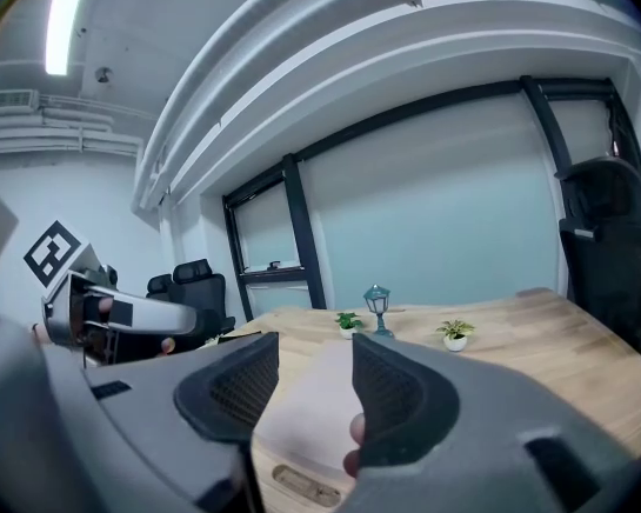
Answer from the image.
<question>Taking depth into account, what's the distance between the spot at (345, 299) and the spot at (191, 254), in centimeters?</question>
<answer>That's roughly 169 cm.</answer>
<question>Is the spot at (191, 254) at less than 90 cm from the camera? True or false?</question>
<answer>false</answer>
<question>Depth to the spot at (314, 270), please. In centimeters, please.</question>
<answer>Estimated at 124 cm.</answer>
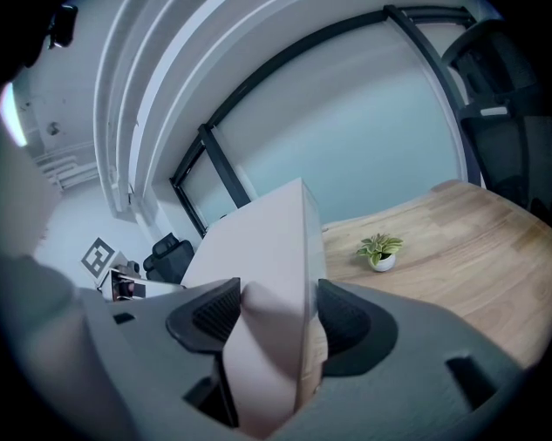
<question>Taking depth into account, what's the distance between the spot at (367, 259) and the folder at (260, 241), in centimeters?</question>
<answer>That's roughly 32 cm.</answer>
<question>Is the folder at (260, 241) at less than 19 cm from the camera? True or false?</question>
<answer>true</answer>
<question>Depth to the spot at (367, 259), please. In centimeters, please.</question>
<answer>Estimated at 29 cm.</answer>
